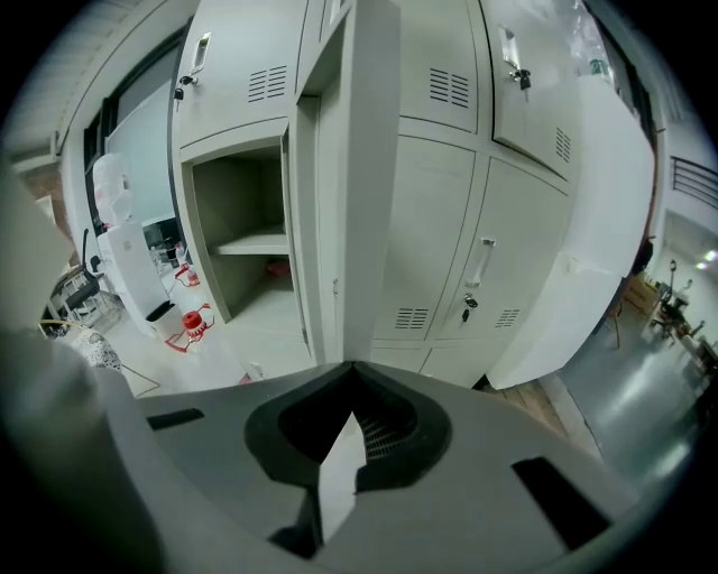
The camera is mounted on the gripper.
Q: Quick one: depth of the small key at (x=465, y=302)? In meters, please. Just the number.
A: 0.345
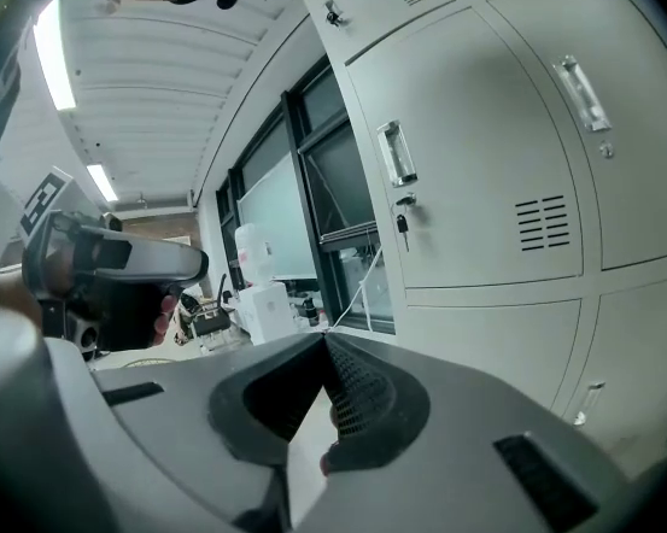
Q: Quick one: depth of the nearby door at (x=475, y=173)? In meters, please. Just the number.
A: 0.184
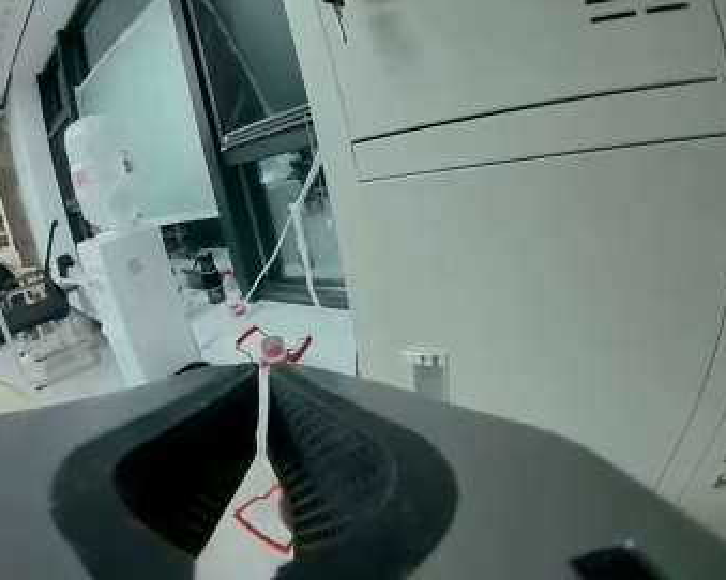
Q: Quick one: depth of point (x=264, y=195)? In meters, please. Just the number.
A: 1.384
